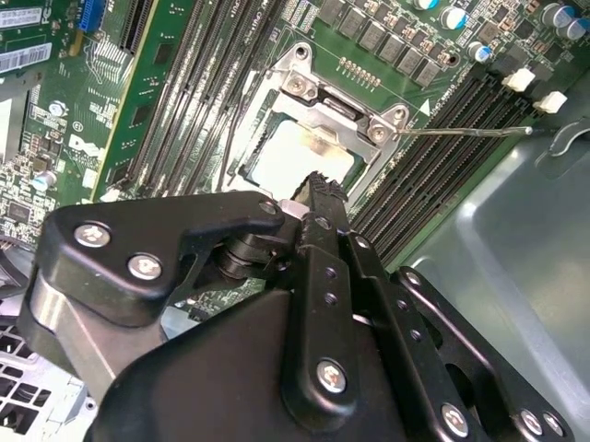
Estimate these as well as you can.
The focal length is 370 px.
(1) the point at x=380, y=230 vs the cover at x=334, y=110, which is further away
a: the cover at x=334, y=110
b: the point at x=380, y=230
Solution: b
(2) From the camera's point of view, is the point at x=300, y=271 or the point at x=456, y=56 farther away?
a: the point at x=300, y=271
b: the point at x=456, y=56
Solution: b
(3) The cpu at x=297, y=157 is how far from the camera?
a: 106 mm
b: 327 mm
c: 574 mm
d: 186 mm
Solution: d
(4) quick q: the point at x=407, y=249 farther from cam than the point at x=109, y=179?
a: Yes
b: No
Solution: a
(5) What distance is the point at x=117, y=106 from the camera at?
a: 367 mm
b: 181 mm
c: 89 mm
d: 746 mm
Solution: b
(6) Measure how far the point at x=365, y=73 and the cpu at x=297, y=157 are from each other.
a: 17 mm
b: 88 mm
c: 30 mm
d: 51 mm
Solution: d
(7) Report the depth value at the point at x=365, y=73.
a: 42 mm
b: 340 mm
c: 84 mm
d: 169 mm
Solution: d
